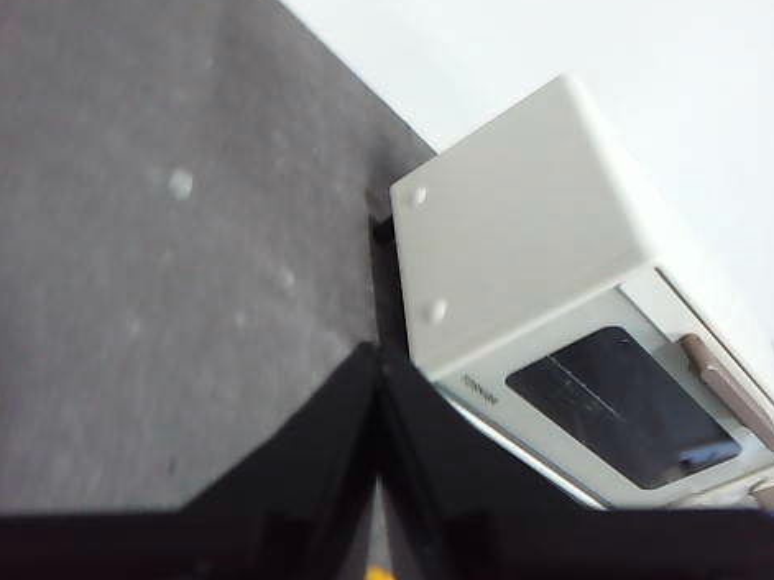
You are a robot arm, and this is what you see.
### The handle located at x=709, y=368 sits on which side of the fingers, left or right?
right

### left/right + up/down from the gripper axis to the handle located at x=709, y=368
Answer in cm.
20.2 to the right; 17.6 down

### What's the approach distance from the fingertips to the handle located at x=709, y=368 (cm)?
28.9

